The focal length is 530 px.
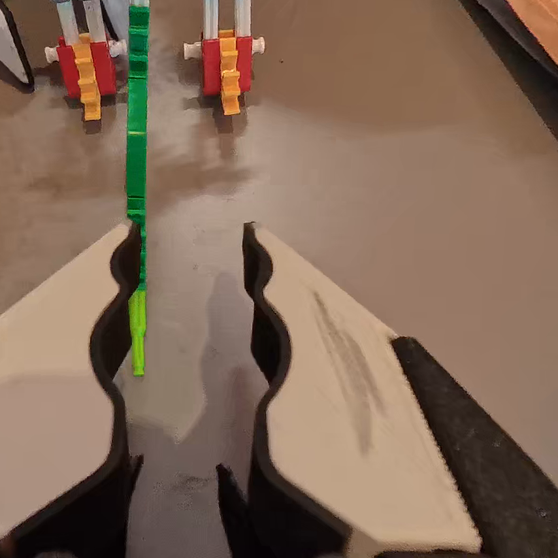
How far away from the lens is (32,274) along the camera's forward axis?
181mm

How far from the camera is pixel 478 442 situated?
0.080 m

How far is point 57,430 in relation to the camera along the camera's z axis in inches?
2.81

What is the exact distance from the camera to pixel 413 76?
0.823ft

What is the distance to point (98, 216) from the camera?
0.641ft

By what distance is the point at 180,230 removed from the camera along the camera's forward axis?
7.82 inches

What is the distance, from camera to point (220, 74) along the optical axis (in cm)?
20.8

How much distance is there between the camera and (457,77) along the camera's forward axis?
254 mm
